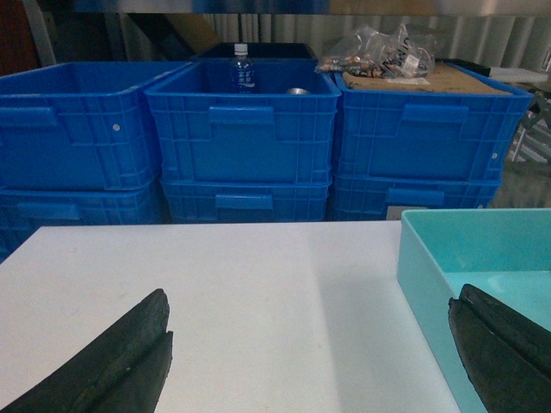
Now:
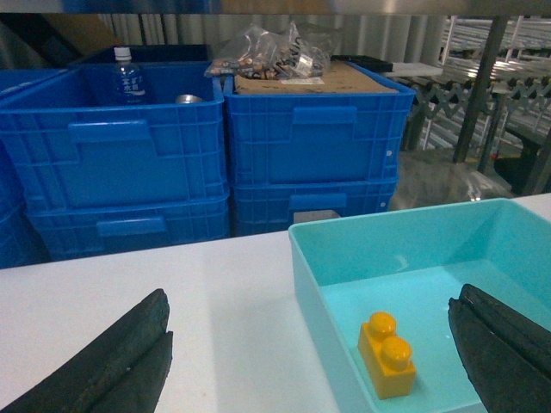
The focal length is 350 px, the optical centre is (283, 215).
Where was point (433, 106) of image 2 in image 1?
[531, 115]
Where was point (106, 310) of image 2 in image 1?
[227, 268]
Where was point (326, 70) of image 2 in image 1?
[431, 71]
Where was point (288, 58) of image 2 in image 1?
[395, 58]
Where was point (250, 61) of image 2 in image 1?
[357, 59]
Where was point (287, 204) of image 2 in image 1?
[383, 197]
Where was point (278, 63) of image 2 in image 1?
[385, 62]
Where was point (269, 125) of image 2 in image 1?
[378, 119]
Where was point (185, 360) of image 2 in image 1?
[300, 317]
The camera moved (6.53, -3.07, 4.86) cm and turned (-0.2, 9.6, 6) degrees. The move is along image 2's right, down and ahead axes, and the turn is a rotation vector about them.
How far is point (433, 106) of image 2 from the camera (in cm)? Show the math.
In image 1: (531, 115)
Lens distortion: small
Without the rotation = (531, 115) rotated by (0.2, -9.6, -6) degrees = (442, 103)
Disparity in x = 442 - 433 = 9 px, too small to triangulate
Estimated depth ≈ 161.5 cm
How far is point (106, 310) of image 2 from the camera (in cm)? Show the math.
In image 1: (227, 268)
Lens distortion: small
Without the rotation = (227, 268) rotated by (0.2, -9.6, -6) degrees = (171, 278)
Disparity in x = 171 - 106 = 65 px
Pixels from centre = 171 - 283 = -112 px
Depth = (focal length · move right - pixels from centre · move ahead) / disparity = (350 · 6.53 - (-112) · 4.86) / 65 = (2285.5 - (-544.32)) / 65 = 2829.82 / 65 = 43.5 cm
